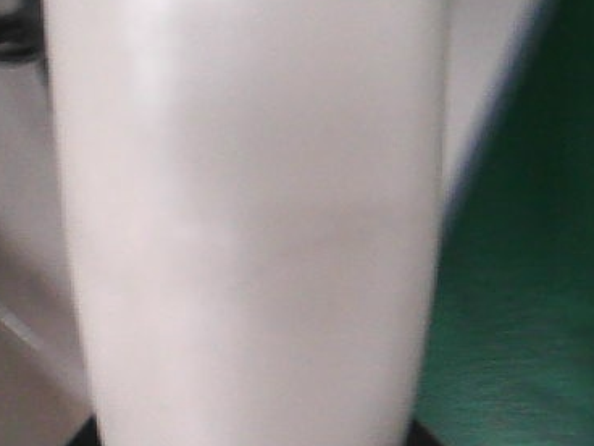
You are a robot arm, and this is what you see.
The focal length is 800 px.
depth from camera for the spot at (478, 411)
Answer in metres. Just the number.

0.220

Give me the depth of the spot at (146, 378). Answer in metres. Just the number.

0.081

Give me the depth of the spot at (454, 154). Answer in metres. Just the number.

0.213

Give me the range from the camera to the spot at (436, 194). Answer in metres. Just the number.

0.085

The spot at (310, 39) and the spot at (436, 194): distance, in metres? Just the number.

0.022

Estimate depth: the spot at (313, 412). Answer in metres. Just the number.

0.081

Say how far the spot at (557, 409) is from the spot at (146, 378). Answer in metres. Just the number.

0.161

